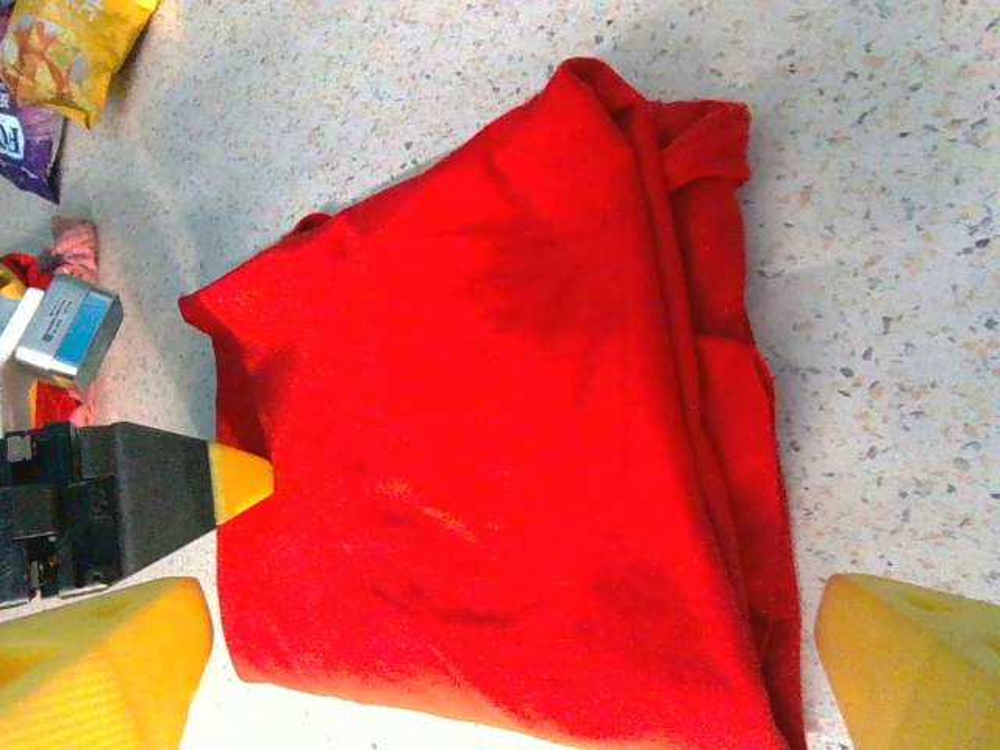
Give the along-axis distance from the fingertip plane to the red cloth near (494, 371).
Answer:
118 millimetres
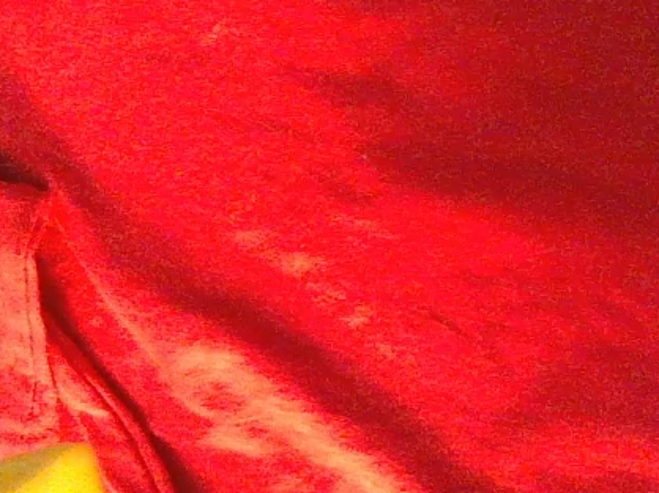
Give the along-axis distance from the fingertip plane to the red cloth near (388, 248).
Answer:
73 millimetres
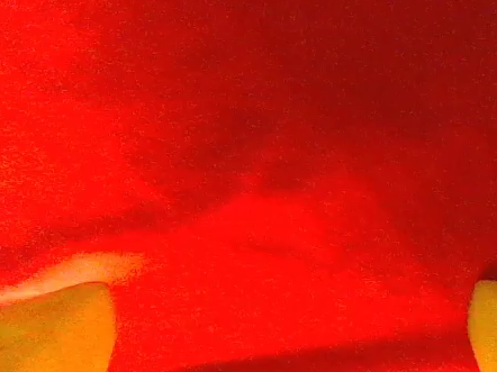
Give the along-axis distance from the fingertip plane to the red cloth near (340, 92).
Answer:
15 millimetres
